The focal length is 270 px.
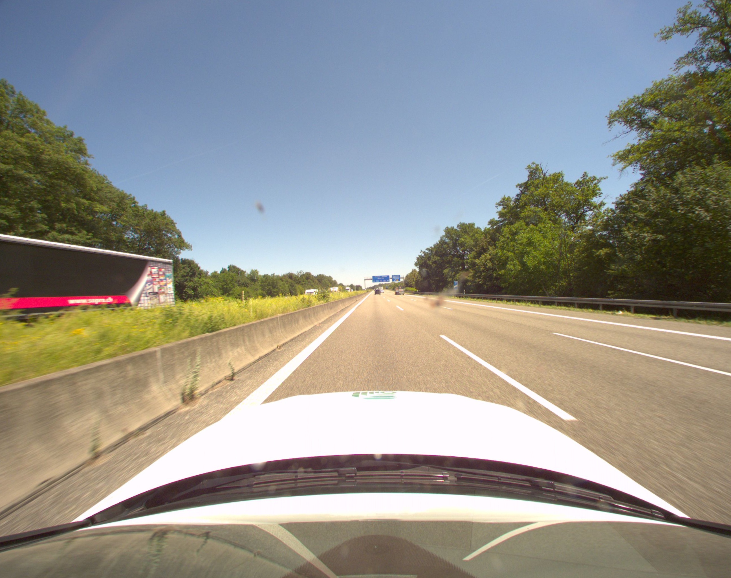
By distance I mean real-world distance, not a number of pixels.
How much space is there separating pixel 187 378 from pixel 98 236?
54540 millimetres

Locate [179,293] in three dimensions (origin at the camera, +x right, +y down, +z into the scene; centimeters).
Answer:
(-1203, 39, 1720)

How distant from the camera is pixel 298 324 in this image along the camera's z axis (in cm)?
997

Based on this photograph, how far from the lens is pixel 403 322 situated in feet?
42.0

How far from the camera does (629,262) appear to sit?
57.3 feet

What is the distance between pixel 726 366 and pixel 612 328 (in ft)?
16.9

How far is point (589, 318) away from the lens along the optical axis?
13066mm

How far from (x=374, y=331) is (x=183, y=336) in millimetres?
6708

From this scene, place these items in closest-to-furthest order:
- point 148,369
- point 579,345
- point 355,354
point 148,369 < point 355,354 < point 579,345

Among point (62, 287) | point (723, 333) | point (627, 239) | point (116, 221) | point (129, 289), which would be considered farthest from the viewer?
point (116, 221)

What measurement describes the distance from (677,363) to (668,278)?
15.0m

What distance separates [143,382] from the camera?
3289 millimetres

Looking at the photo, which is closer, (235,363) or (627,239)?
(235,363)

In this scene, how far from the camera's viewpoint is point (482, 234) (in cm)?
5944

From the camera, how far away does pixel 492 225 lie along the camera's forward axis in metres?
58.4

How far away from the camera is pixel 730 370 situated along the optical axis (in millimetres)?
4809

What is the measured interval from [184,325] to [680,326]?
15.2m

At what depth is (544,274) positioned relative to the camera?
3231cm

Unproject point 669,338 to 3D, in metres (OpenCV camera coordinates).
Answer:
(8.44, 1.43, 7.72)

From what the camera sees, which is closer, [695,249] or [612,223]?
[695,249]

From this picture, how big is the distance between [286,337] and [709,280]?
69.9 ft

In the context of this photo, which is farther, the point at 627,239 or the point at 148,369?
the point at 627,239

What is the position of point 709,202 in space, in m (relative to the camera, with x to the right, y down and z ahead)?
(17.09, -4.23, 13.78)
